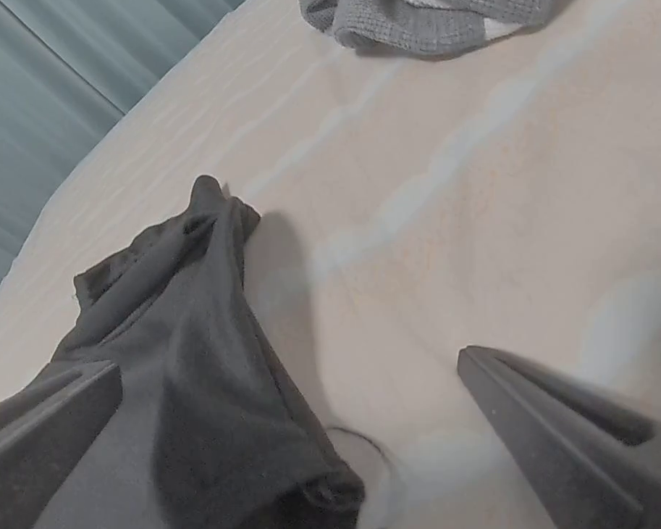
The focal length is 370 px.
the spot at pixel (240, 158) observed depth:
22.3 cm
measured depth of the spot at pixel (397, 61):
17.1 cm
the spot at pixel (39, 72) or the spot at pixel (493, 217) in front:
the spot at pixel (493, 217)
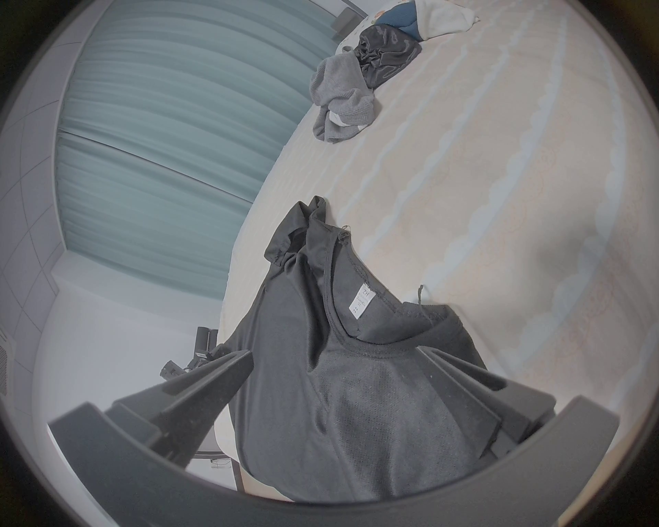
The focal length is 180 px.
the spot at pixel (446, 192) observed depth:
12.9 cm
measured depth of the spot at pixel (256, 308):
39.2 cm
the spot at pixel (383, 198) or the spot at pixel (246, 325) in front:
the spot at pixel (383, 198)
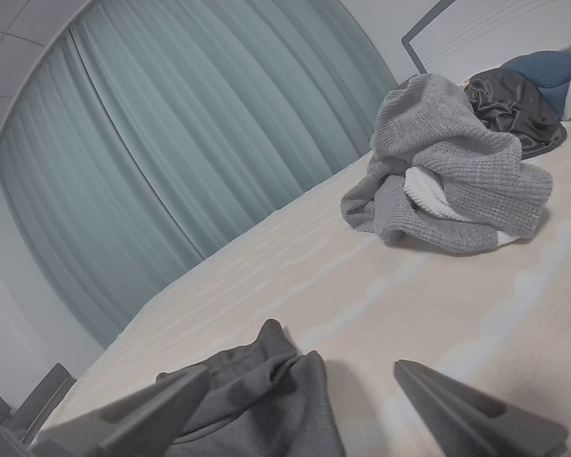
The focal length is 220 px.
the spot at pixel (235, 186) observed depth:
131.1 cm
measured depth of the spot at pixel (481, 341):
6.4 cm
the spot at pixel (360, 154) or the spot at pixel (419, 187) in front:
the spot at pixel (419, 187)
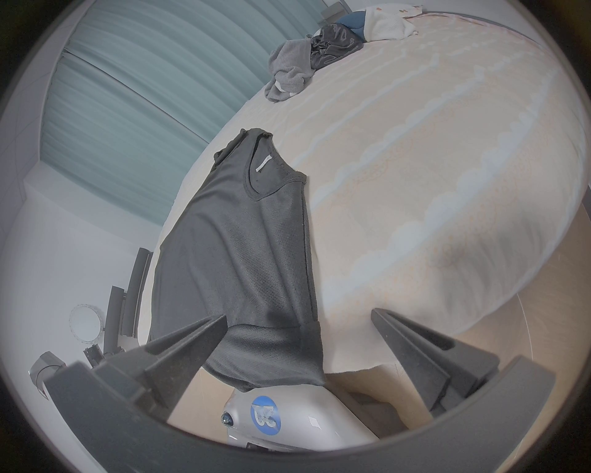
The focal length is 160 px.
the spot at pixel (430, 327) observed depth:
6.3 cm
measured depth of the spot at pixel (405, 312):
7.1 cm
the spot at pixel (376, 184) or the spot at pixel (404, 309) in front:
the spot at pixel (404, 309)
